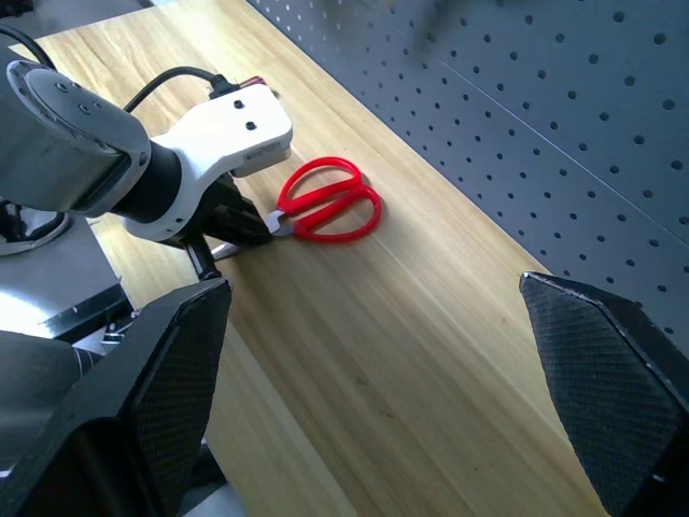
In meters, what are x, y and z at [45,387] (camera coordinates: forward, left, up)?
(0.328, 0.228, -0.104)

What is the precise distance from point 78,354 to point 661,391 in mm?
417

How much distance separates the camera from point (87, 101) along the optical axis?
210 mm

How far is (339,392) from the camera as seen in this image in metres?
0.293

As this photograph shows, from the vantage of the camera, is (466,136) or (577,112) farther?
(466,136)

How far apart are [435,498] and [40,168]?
287mm

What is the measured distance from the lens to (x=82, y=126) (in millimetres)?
200

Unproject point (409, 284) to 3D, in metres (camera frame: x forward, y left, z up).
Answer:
(0.338, -0.059, -0.024)

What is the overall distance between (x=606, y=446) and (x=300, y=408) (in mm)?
237

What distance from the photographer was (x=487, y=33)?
30.0 cm

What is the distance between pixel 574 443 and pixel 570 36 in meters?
0.260

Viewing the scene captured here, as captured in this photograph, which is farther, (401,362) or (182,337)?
(401,362)

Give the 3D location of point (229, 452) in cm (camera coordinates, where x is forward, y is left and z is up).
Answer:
(27.2, 6.9, -12.9)

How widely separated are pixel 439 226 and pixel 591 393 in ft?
0.983

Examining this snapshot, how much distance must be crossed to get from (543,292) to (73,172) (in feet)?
0.703

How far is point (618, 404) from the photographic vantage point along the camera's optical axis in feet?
0.227

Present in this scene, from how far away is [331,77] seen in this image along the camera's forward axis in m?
0.489

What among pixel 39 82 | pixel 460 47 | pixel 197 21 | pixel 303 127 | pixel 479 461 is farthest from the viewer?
pixel 197 21

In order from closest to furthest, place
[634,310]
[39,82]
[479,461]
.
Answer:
1. [634,310]
2. [39,82]
3. [479,461]

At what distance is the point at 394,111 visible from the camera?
0.431 metres

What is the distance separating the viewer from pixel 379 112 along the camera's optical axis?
17.74 inches

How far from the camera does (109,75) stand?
1.551ft
